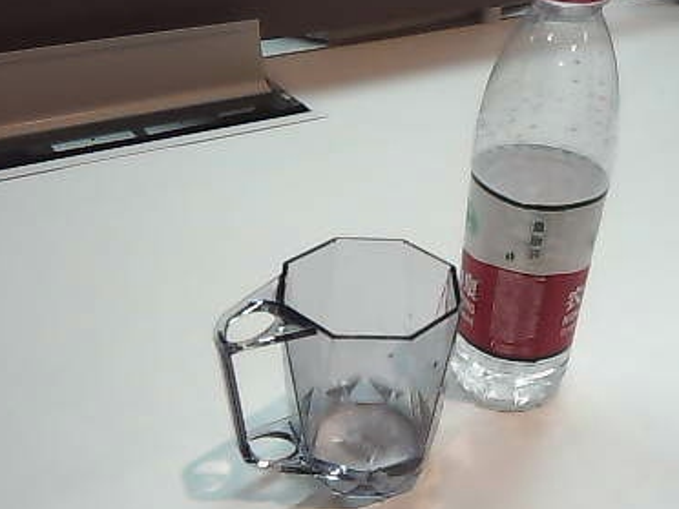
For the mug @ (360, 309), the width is 3.9 in.
